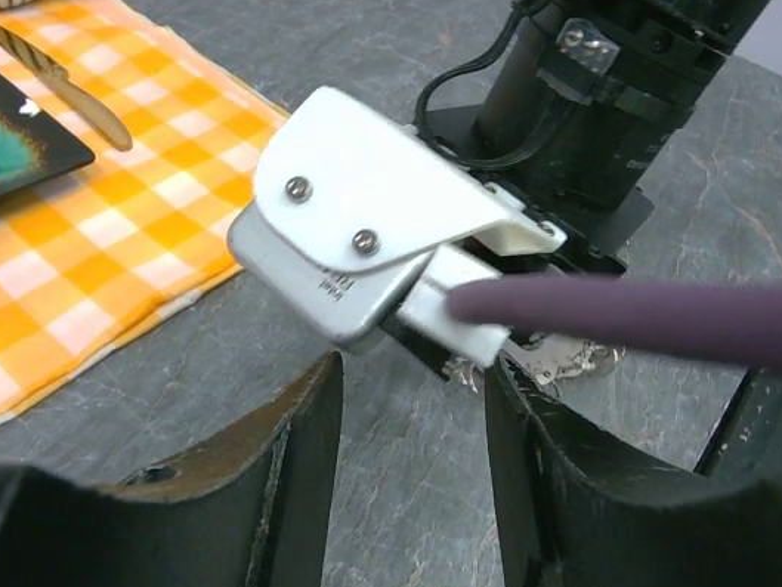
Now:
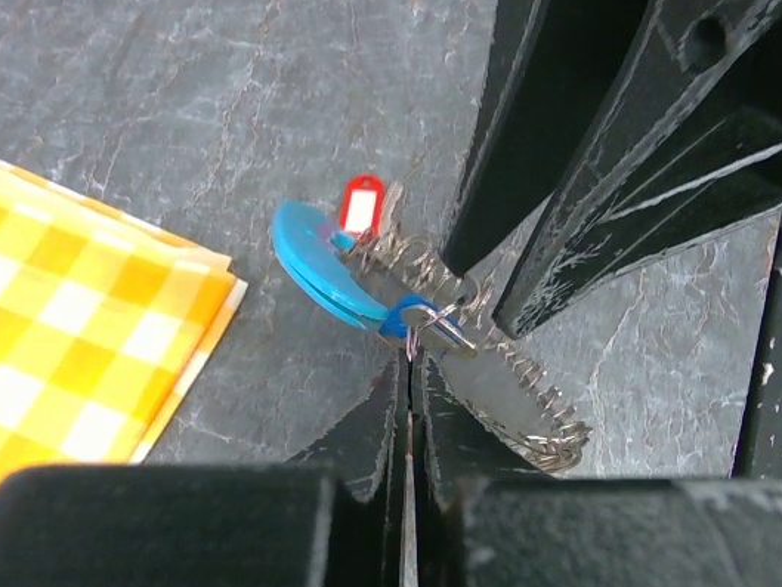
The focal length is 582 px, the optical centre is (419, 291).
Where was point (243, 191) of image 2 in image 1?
hidden
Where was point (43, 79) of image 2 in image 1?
[266, 38]
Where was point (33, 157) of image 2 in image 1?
[244, 75]
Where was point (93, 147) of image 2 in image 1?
[288, 82]
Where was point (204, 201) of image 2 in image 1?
hidden
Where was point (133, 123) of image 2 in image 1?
[320, 78]
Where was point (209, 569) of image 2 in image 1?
on the gripper
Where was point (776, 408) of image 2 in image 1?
[767, 391]
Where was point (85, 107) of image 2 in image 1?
[289, 60]
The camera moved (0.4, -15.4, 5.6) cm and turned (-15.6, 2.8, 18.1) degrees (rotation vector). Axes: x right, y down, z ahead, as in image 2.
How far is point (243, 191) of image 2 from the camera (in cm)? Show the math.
Match in image 1: hidden, so can't triangulate
Depth by eye ≈ 33.5 cm
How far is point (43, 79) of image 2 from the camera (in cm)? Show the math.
Match in image 1: (266, 38)
Lens distortion: small
Without the rotation = (266, 38) rotated by (15.6, -2.8, -18.1) degrees = (94, -104)
Parallax in y = -104 - 79 = -183 px
Pixels from centre = -104 - 291 = -395 px
Depth = (focal length · move down - pixels from centre · move ahead) / parallax = (582 · (-15.4) - (-395) · 5.6) / (-183) = (-8962.8 - (-2212)) / (-183) = -6750.8 / (-183) = 36.9 cm
